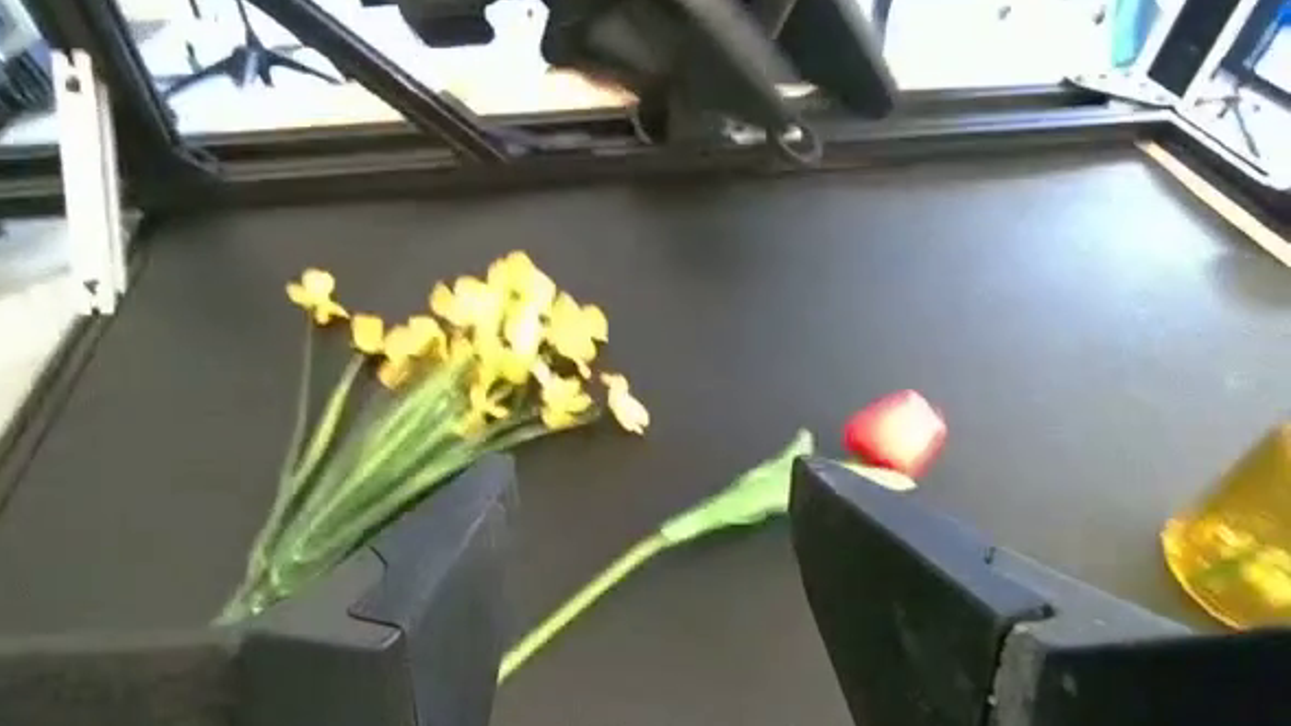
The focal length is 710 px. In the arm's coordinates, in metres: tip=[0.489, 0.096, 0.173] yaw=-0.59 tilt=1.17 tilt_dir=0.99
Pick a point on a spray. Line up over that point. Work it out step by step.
Spray: at (471, 350)
Where the gripper would land: below the picture
Gap right in the picture ≈ -0.079 m
Gap up in the picture ≈ 0.181 m
Picture right, in the arm's axes = (cos(yaw), sin(yaw)) = (cos(-0.59), sin(-0.59)) = (0.831, -0.556)
Picture up, in the arm's axes = (-sin(yaw), cos(yaw)) = (0.556, 0.831)
Move = gap right × picture right + gap up × picture up = -0.079 × (0.831, -0.556) + 0.181 × (0.556, 0.831) = (0.035, 0.194) m
Target = tip + move = (0.489, 0.096) + (0.035, 0.194) = (0.524, 0.290) m
Distance to move = √(0.035² + 0.194²) = 0.197 m
Lined up to begin with (within 0.02 m)? 0.197 ≥ 0.02, so no
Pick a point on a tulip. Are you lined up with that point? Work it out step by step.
Tulip: at (896, 431)
Where the gripper would land: below the picture
Gap right in the picture ≈ 0.105 m
Gap up in the picture ≈ 0.128 m
Picture right, in the arm's axes = (cos(yaw), sin(yaw)) = (cos(-0.59), sin(-0.59)) = (0.831, -0.556)
Picture up, in the arm's axes = (-sin(yaw), cos(yaw)) = (0.556, 0.831)
Move = gap right × picture right + gap up × picture up = 0.105 × (0.831, -0.556) + 0.128 × (0.556, 0.831) = (0.158, 0.048) m
Target = tip + move = (0.489, 0.096) + (0.158, 0.048) = (0.647, 0.144) m
Distance to move = √(0.158² + 0.048²) = 0.165 m
Lined up (within 0.02 m)? 0.165 ≥ 0.02, so no
